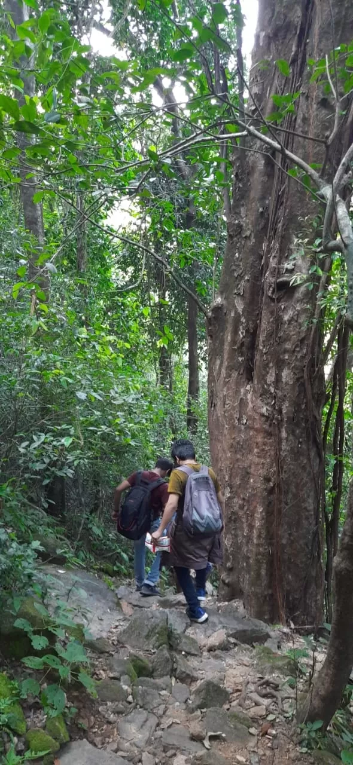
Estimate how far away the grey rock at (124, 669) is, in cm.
338.5
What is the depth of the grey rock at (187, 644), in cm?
395.9
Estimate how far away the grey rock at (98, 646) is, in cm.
363.4
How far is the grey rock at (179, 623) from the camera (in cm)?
436.3
